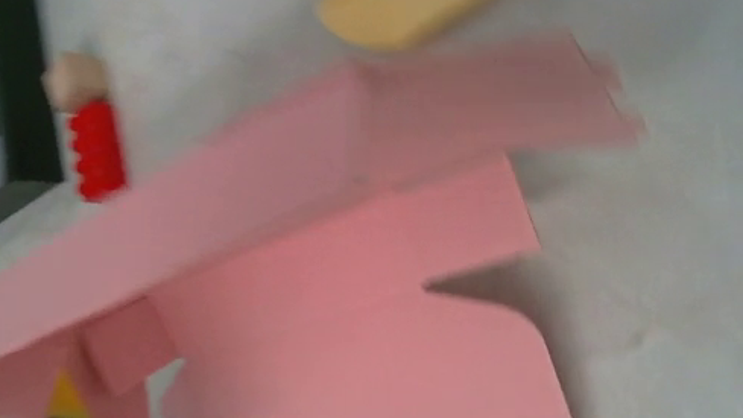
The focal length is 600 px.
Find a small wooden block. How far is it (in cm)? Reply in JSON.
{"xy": [75, 81], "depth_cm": 40.6}
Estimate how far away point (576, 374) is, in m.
0.23
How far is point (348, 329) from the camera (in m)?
0.28
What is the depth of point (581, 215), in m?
0.22
